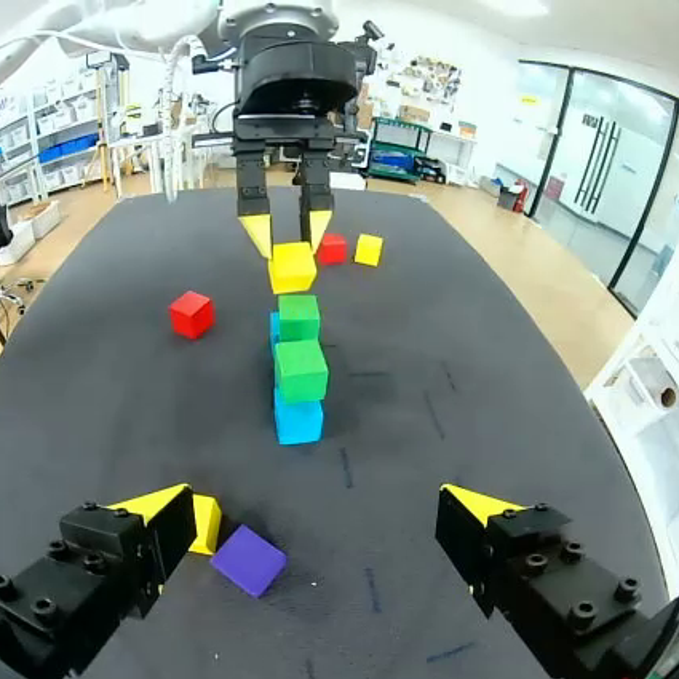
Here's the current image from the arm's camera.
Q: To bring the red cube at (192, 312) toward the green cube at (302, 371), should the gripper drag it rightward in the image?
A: yes
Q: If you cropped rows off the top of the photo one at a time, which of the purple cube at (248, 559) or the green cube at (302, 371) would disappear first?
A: the green cube
